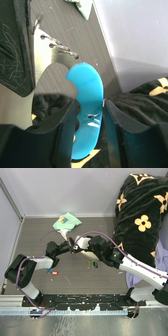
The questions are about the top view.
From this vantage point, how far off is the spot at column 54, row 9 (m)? 0.424
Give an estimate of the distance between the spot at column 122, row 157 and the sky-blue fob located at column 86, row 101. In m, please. 0.076
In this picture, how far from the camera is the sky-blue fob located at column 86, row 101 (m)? 0.139
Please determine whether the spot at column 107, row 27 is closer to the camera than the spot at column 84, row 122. No.
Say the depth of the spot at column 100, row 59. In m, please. 0.587
